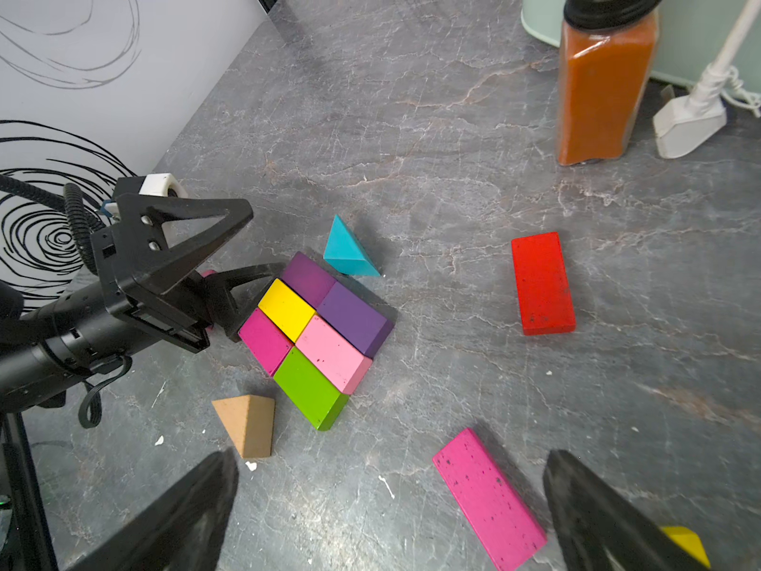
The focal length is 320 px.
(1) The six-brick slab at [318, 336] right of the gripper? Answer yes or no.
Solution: No.
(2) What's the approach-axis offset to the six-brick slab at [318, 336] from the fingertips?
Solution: 14.7 centimeters.
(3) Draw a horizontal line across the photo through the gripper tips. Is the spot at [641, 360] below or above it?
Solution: Above.
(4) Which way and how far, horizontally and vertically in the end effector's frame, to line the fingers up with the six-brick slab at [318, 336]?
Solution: Left 5.9 centimeters and down 6.0 centimeters.
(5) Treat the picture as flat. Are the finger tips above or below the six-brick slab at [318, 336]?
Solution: Below.
